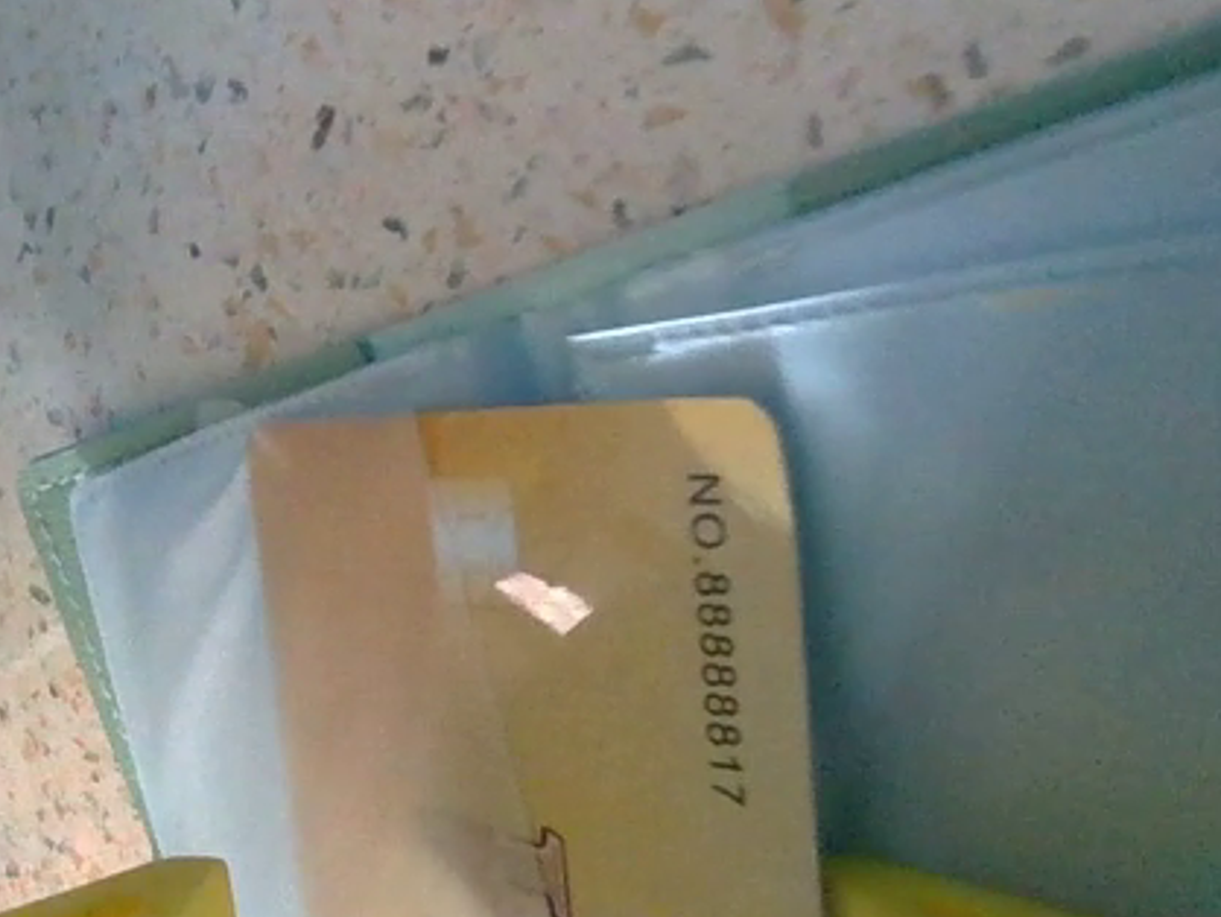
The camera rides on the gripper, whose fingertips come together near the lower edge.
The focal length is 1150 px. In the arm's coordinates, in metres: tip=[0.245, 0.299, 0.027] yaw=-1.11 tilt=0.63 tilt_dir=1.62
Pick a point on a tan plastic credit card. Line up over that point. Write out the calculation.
Tan plastic credit card: at (538, 605)
Where the gripper would land: (550, 883)
Error right in the image: about -0.001 m
Error up in the image: about 0.024 m
Image right, in the arm's axes = (cos(yaw), sin(yaw)) = (cos(-1.11), sin(-1.11)) = (0.445, -0.896)
Image up, in the arm's axes = (-sin(yaw), cos(yaw)) = (0.896, 0.445)
Move = error right * image right + error up * image up = -0.001 * (0.445, -0.896) + 0.024 * (0.896, 0.445) = (0.021, 0.012) m
Goal = tip + move = (0.245, 0.299) + (0.021, 0.012) = (0.266, 0.311) m
Length of the move = sqrt(0.021^2 + 0.012^2) = 0.024 m
Already lined up (within 0.02 m)? 0.024 >= 0.02, so no
